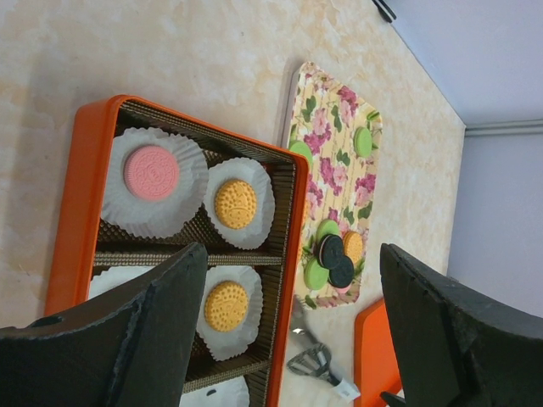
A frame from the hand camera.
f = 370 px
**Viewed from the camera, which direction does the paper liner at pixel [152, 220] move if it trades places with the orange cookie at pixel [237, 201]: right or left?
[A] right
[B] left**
[A] right

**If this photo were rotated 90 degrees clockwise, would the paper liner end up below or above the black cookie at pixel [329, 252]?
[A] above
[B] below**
[A] above

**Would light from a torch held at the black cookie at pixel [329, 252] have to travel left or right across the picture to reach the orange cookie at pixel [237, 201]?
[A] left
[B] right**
[A] left

